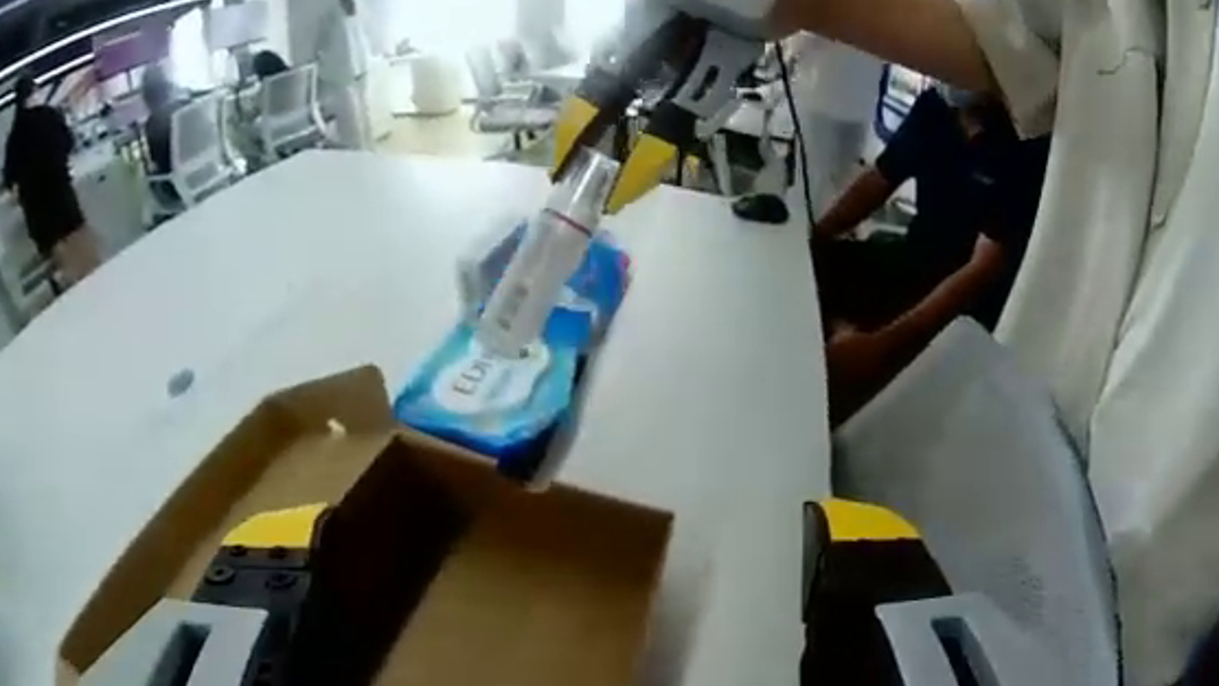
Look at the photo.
- In screen terms, is the soft blue wipes pack up or down from the small spray bottle?
- down
- Quick check: is the small spray bottle more than 6cm wide? (yes/no)
- no
